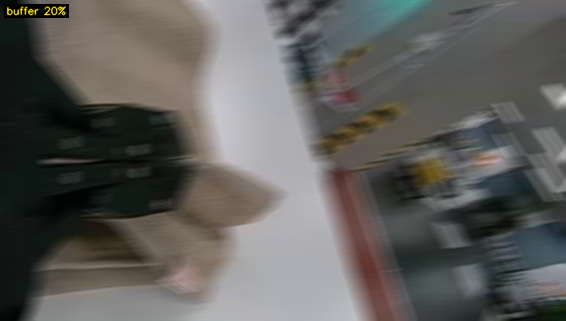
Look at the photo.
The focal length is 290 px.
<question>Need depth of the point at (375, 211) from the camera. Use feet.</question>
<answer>Around 11.0 ft.</answer>
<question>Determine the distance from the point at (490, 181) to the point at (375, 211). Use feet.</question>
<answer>Around 27.9 ft.</answer>
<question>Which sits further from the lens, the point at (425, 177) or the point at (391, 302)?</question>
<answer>The point at (425, 177).</answer>
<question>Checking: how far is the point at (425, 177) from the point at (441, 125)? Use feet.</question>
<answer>Around 7.8 ft.</answer>
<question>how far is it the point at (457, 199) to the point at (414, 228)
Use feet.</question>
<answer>Around 13.9 ft.</answer>
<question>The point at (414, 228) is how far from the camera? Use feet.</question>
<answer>Around 14.2 ft.</answer>
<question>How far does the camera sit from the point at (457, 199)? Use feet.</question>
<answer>Around 25.1 ft.</answer>
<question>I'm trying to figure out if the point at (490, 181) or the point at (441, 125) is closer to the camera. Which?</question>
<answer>The point at (441, 125).</answer>
